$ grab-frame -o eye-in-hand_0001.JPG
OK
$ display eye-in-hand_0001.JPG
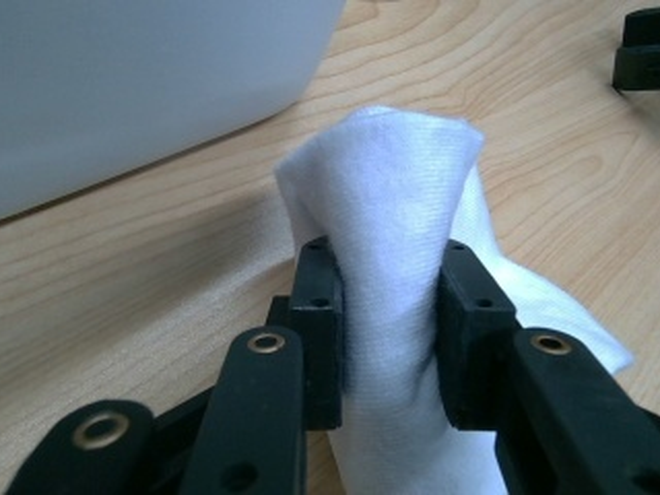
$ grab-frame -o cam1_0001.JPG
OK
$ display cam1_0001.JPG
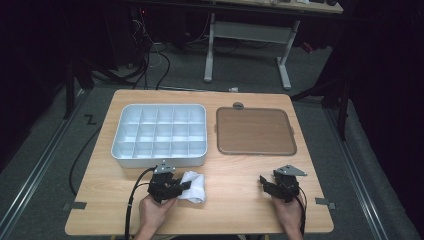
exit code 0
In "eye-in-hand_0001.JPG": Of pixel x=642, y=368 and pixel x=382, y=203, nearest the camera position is pixel x=382, y=203.
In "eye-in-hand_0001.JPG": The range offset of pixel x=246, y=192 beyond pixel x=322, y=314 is 4.8 inches.
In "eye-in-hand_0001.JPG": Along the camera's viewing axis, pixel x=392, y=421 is 3.6 inches out.
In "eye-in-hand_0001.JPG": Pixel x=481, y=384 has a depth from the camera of 3.1 inches.
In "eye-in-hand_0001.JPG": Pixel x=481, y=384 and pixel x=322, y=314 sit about 1.2 inches from each other.
